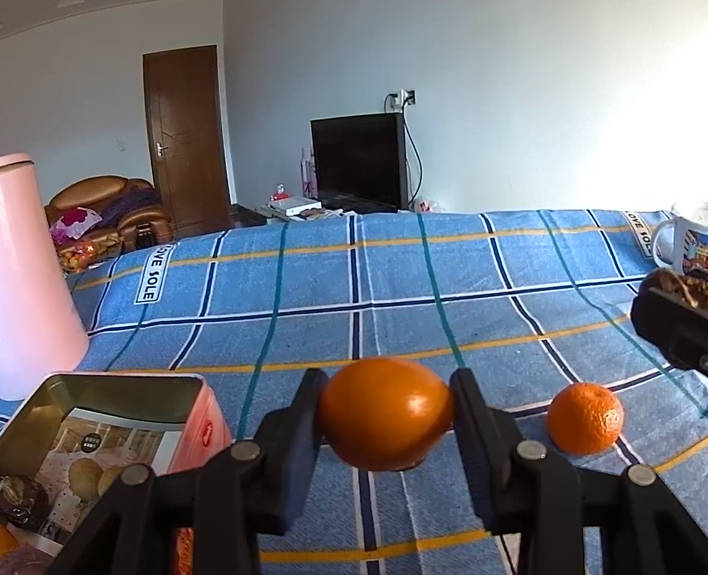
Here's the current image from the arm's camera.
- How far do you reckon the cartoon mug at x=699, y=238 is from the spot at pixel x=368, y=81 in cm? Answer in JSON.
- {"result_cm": 187.2}
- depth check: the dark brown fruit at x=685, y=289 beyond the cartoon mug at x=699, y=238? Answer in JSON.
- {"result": false}
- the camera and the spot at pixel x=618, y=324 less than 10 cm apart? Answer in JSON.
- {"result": false}
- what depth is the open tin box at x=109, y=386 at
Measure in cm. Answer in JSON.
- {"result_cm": 21.5}
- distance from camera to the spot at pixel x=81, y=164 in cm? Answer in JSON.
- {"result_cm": 304.7}
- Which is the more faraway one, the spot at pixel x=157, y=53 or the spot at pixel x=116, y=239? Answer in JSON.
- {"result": "spot at pixel x=157, y=53"}
